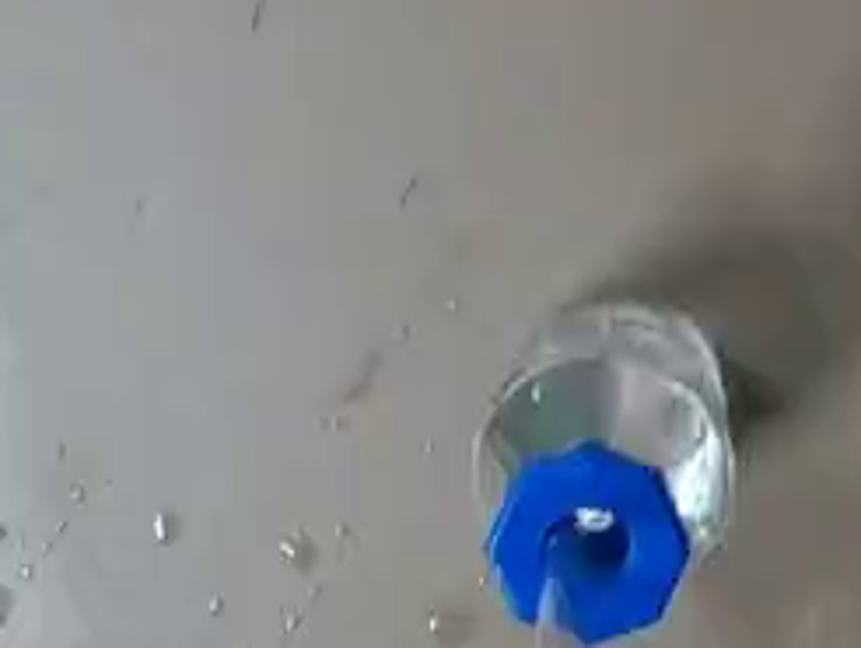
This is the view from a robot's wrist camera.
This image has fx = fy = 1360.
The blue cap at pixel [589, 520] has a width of 3.3cm.
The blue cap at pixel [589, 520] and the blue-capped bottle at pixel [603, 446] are 1.4cm apart.
